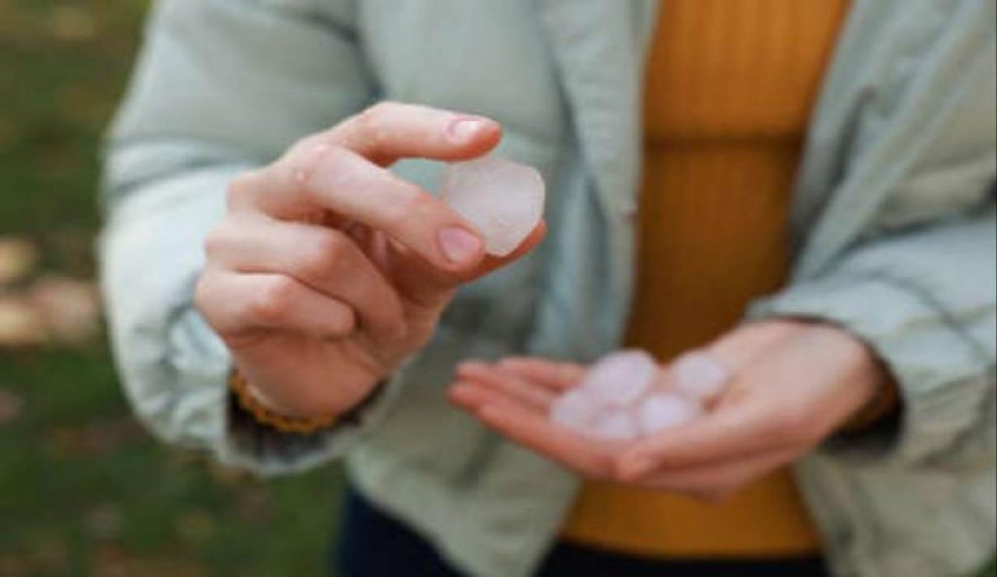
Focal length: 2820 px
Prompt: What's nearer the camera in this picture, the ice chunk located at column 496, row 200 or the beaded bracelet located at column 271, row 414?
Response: The ice chunk.

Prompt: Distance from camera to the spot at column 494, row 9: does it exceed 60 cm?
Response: Yes.

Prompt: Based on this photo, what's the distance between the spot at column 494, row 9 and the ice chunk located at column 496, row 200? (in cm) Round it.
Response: Approx. 24 cm.

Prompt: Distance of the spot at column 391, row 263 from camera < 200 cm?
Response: Yes.

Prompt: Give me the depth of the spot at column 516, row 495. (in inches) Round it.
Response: Approx. 54 in.

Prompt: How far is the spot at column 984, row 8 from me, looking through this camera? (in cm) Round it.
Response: Approx. 124 cm.

